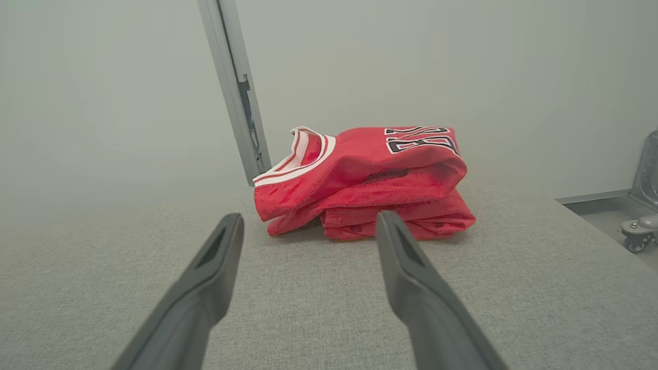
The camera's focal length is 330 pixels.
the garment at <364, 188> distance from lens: 31.9 cm
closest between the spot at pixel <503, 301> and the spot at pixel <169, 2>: the spot at pixel <503, 301>
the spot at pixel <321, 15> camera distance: 65.0 cm
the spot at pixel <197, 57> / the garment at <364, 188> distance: 54.3 cm
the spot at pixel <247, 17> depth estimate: 64.2 cm
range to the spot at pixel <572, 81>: 74.0 cm
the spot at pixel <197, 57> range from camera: 66.8 cm
